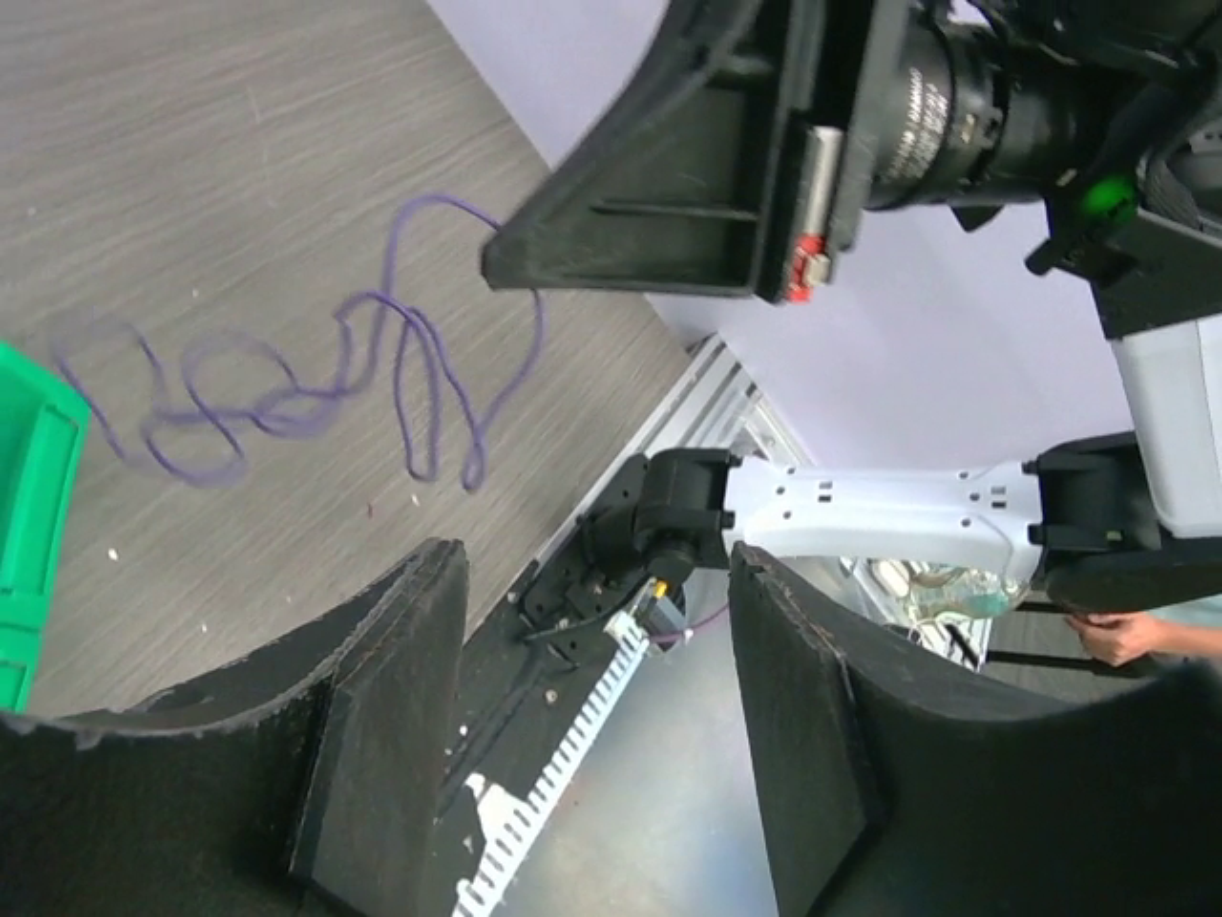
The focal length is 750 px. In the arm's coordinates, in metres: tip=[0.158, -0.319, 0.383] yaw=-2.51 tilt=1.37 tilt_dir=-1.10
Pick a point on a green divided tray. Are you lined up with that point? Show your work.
Green divided tray: pixel (44, 415)
Where the gripper would land, going straight down: (181, 716)
Gap right in the image ≈ -0.101 m
Gap up in the image ≈ 0.130 m
Image right, in the arm's axes = (cos(yaw), sin(yaw)) = (cos(-2.51), sin(-2.51)) = (-0.807, -0.590)
Image up, in the arm's axes = (-sin(yaw), cos(yaw)) = (0.590, -0.807)
Move = gap right * image right + gap up * image up = -0.101 * (-0.807, -0.590) + 0.130 * (0.590, -0.807) = (0.158, -0.045) m
Target = tip + move = (0.158, -0.319) + (0.158, -0.045) = (0.316, -0.364) m
Distance to move = sqrt(0.158^2 + (-0.045)^2) = 0.164 m
Lined up (within 0.02 m)? 0.164 >= 0.02, so no
